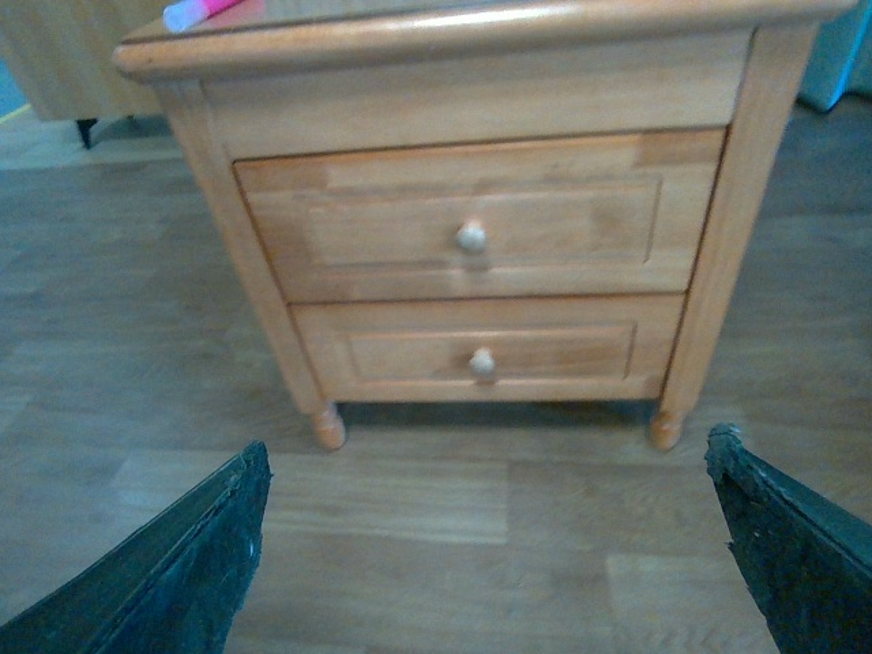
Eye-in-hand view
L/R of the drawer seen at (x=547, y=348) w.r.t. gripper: right
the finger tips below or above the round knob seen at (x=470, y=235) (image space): below
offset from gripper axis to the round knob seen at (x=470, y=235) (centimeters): 1.8 right, 8.0 down
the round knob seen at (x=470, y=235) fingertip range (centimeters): 35.2
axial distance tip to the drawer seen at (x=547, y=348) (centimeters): 38.3
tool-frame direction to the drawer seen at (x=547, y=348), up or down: down
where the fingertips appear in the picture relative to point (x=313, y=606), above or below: above
